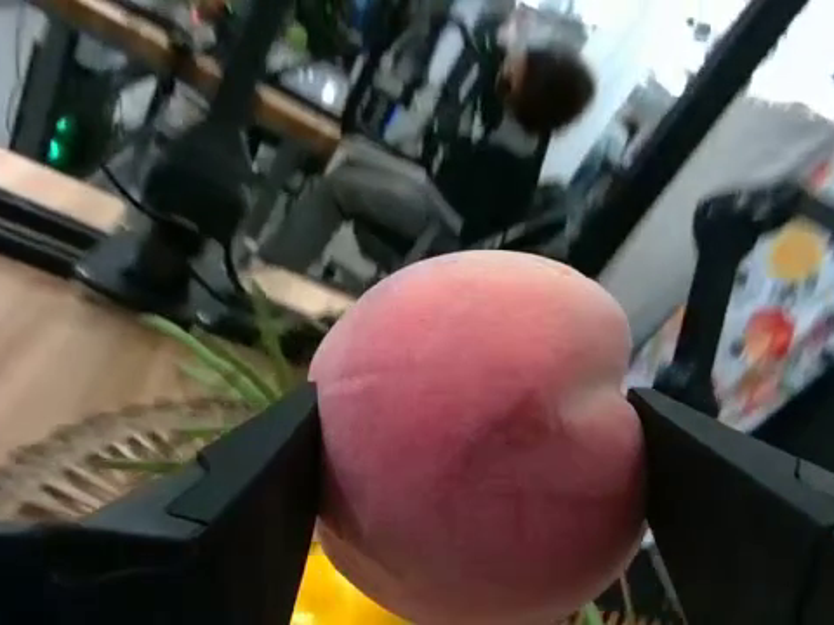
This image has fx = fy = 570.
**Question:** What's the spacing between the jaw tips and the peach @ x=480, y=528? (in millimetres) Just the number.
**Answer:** 29

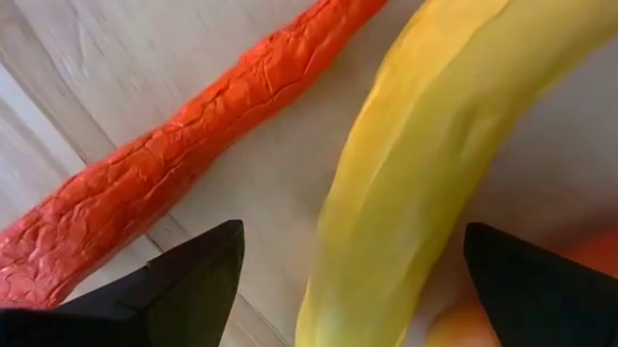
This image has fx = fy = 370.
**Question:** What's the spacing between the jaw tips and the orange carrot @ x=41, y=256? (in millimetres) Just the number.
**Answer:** 90

